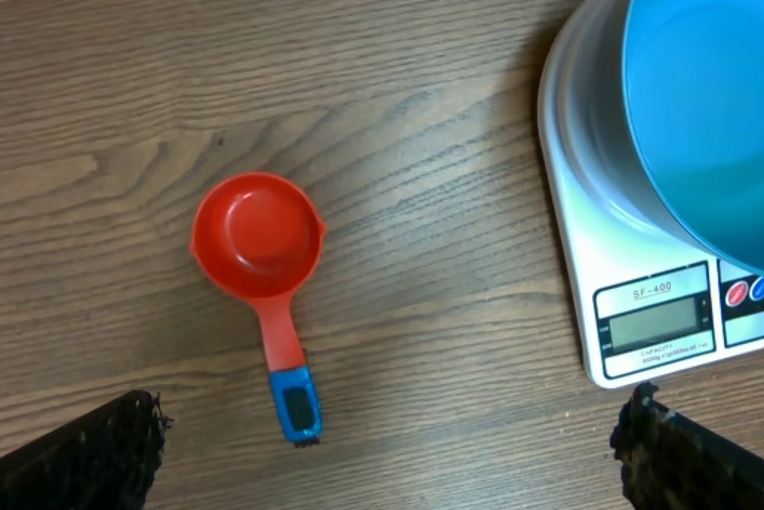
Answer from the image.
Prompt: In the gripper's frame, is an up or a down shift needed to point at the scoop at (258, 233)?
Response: down

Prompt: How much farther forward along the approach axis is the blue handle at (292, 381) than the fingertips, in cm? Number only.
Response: 13.0

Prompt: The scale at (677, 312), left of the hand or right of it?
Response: right

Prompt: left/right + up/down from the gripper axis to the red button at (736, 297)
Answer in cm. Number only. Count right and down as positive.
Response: (19.2, 7.1)

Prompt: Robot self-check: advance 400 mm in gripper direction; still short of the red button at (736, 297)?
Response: No

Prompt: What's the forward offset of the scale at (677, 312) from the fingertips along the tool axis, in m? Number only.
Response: 0.155

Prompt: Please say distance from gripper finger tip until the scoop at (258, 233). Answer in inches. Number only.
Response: 7.4

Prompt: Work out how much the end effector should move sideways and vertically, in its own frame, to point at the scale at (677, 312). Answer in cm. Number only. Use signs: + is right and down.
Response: (15.7, 7.8)

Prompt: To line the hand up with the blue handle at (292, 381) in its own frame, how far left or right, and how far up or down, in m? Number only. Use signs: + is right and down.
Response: (-0.056, 0.105)

